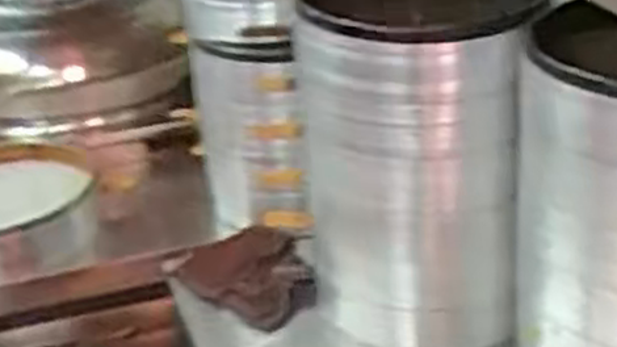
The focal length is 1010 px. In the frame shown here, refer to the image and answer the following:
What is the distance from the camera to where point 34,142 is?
1566 mm

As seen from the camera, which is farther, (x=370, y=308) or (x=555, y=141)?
(x=370, y=308)

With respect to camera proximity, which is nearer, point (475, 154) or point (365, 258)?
point (475, 154)

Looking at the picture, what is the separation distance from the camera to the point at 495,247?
1062mm

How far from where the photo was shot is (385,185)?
1070 mm

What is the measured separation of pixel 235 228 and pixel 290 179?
0.600 feet

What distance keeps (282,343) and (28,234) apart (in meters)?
0.397

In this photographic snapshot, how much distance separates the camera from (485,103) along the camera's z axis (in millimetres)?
996

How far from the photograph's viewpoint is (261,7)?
122.6 cm

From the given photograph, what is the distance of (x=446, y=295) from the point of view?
1.109 metres

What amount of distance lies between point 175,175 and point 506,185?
2.223 feet

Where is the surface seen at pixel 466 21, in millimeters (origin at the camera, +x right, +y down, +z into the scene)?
(175, -168, 1105)

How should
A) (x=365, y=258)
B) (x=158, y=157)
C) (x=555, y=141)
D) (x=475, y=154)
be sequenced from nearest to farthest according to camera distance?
1. (x=555, y=141)
2. (x=475, y=154)
3. (x=365, y=258)
4. (x=158, y=157)

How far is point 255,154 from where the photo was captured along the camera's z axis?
4.297 feet

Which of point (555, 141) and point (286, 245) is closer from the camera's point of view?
point (555, 141)

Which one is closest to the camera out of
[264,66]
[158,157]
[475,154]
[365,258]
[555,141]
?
[555,141]

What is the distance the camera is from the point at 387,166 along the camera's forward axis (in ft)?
3.451

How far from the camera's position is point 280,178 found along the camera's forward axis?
4.222 ft

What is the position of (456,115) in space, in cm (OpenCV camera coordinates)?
(14.8, -5.9, 100.6)

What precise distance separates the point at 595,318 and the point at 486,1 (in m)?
0.360

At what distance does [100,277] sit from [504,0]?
0.675 meters

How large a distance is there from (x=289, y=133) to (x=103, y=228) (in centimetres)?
45.4

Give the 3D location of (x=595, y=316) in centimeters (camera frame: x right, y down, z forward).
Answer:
(27.1, 13.5, 95.0)
